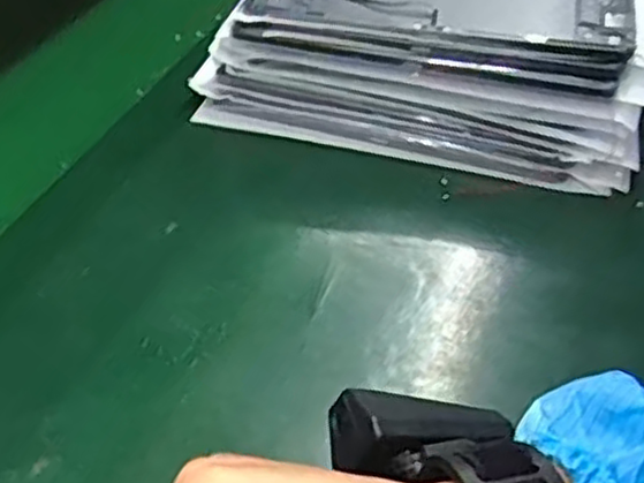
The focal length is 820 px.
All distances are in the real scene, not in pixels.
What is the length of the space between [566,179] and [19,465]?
1.229 feet

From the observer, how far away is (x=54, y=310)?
0.437 m

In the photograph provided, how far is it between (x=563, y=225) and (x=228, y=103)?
0.247 meters

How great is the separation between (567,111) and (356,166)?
0.457ft

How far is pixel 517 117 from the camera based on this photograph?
21.15 inches

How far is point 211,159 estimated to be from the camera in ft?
1.842

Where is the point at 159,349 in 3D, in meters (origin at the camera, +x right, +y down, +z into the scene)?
(-0.085, 0.056, 0.427)

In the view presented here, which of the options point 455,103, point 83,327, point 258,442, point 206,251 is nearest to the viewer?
point 258,442

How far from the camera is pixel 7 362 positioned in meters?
0.407

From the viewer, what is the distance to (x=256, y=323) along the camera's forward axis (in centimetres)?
44.0

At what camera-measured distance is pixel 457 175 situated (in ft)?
1.809

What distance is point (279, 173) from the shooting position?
1.840ft

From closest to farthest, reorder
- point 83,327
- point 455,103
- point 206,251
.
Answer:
point 83,327, point 206,251, point 455,103

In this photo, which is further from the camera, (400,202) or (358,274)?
(400,202)

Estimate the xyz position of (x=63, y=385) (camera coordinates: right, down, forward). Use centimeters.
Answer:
(-12.8, 7.1, 40.4)

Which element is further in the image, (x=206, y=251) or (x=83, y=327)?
(x=206, y=251)

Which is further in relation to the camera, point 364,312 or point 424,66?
point 424,66

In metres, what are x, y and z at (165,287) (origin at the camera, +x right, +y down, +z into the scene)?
(-0.089, 0.026, 0.466)

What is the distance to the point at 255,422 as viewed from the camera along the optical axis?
0.389 m

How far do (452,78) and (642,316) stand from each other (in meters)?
0.187

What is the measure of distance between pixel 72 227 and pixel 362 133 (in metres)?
0.212

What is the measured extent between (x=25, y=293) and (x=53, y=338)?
3.5cm

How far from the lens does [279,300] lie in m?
0.453
